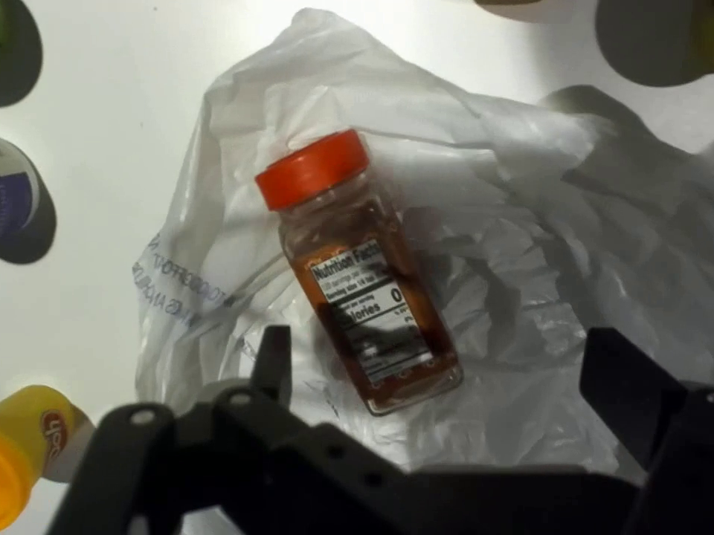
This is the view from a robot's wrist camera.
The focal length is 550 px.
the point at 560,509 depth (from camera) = 8.8cm
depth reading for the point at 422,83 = 22.2cm
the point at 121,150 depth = 23.7cm
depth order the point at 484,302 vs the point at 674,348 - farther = the point at 484,302
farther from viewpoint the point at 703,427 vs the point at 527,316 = the point at 527,316
